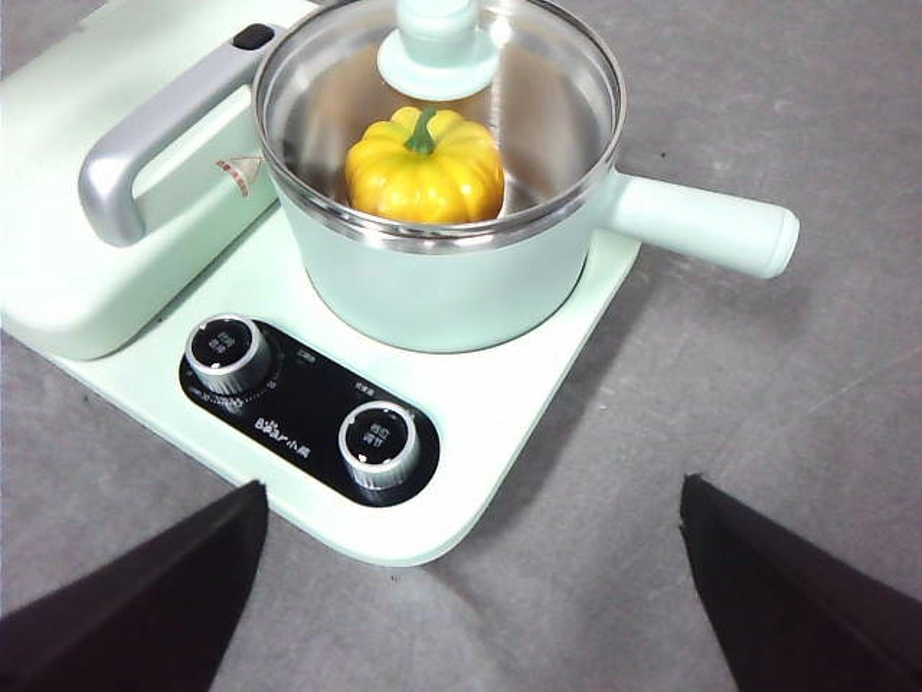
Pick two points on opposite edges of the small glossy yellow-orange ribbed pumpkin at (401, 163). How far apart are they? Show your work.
Real size ≈ 7.9 cm
Edges: (345, 159), (503, 171)
Size in the image = sqrt((503 - 345)^2 + (171 - 159)^2) = 158 px
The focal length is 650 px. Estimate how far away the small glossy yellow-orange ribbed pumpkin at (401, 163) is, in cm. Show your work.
Depth = focal length * real size / size in the image = 650 * 7.9 / 158 = 32.5 cm
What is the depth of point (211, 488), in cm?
33.8
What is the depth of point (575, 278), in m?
0.331
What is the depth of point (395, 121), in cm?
33.2
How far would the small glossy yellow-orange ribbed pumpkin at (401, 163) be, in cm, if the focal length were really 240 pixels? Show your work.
Depth = focal length * real size / size in the image = 240 * 7.9 / 158 = 12.0 cm
